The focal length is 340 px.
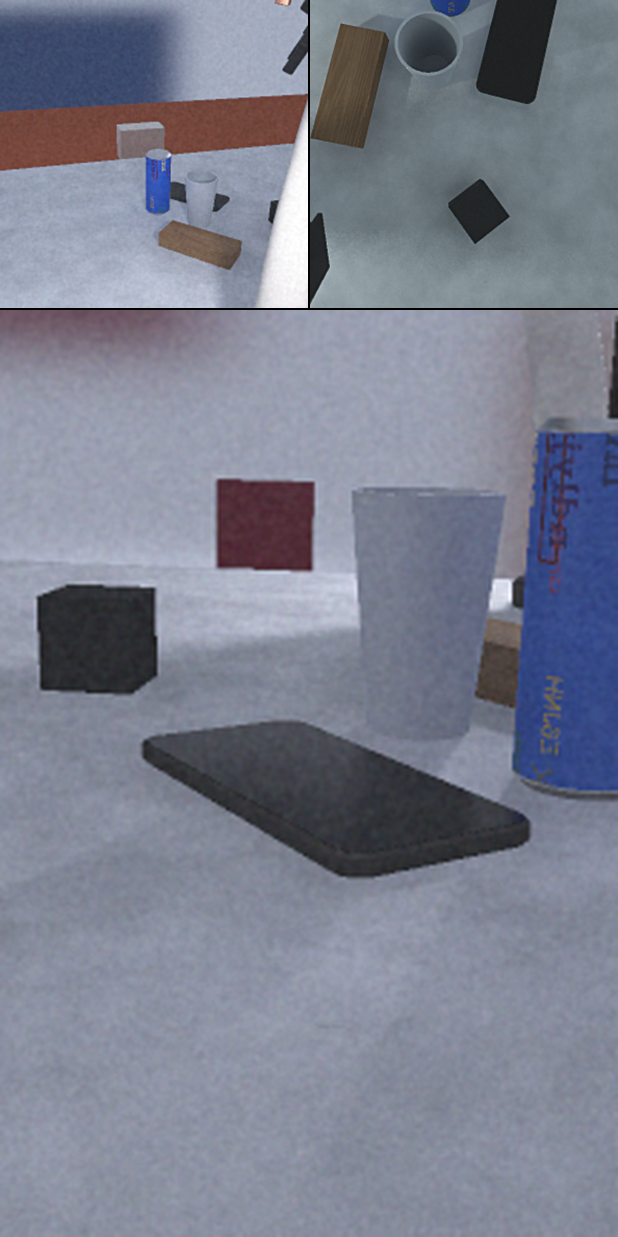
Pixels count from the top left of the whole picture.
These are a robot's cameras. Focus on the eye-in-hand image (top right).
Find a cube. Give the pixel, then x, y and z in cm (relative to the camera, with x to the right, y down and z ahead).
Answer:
(477, 210), at (1.5, 5.8, 37.3)

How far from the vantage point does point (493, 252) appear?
41.9cm

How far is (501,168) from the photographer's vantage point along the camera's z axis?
42.2 cm

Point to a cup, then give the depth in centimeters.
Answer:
(428, 47), 39.4 centimeters

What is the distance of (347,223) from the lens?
1.354ft

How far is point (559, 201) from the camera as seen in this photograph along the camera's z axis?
424 millimetres

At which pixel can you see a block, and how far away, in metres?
[351,86], 0.387 metres

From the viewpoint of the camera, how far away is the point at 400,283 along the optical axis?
41.4 centimetres

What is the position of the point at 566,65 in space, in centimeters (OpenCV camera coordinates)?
(13.2, -11.5, 42.9)

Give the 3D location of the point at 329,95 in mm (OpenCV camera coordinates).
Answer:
(-156, -69, 386)

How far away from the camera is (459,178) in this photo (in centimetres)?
41.9

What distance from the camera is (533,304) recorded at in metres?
0.420

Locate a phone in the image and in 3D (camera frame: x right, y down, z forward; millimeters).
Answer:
(517, 41), at (68, -144, 418)

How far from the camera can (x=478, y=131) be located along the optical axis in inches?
16.61
